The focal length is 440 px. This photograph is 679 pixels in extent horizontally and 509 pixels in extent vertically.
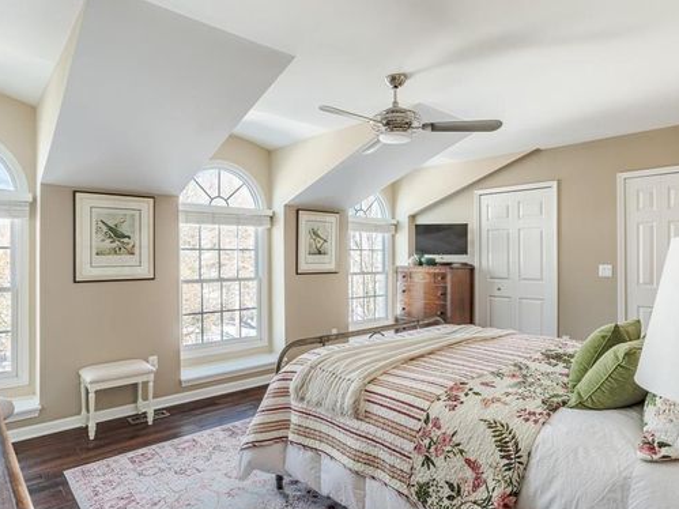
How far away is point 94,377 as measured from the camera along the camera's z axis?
3.36 m

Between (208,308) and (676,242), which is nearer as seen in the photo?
(676,242)

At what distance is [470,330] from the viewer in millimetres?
3243

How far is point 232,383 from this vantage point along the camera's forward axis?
14.6 ft

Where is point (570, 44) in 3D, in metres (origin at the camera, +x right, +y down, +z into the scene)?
(1.37, -1.25, 2.55)

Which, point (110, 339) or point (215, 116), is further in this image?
point (110, 339)

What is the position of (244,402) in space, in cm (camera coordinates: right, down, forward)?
(-89, 138, 413)

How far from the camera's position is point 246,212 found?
4.75 m

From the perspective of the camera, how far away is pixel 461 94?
3.40m

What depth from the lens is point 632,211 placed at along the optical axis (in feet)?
14.2

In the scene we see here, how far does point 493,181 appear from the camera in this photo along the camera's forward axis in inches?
214

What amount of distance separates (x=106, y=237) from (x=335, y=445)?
108 inches

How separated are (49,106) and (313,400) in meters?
2.75

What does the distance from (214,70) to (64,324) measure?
2338 millimetres

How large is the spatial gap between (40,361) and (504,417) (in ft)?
11.2

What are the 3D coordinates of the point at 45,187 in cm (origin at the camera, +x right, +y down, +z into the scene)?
(-228, -52, 347)

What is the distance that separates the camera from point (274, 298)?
5.02 meters

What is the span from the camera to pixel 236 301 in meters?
4.86

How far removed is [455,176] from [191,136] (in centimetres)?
354

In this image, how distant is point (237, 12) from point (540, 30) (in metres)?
1.66

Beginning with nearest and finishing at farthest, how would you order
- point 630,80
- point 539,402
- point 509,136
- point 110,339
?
point 539,402, point 630,80, point 110,339, point 509,136

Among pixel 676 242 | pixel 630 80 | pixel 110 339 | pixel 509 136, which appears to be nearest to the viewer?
pixel 676 242

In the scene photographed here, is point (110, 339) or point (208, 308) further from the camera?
point (208, 308)
